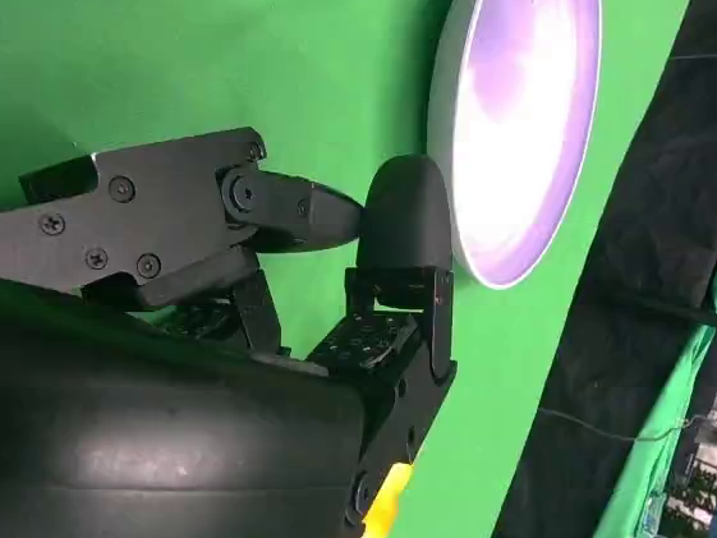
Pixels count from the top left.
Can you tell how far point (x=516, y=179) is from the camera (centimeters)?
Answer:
about 29.0 centimeters
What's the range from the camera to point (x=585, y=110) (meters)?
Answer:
about 0.304 meters
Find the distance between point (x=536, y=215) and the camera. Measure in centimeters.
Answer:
about 31.4 centimeters
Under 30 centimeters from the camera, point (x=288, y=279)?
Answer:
yes
